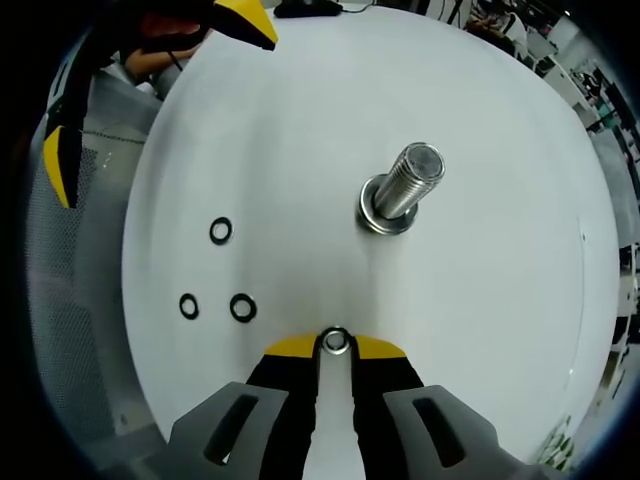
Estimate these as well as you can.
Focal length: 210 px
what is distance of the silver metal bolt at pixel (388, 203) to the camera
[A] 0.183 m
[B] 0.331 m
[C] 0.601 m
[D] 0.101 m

D

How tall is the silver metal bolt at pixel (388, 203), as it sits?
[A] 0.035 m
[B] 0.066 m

B

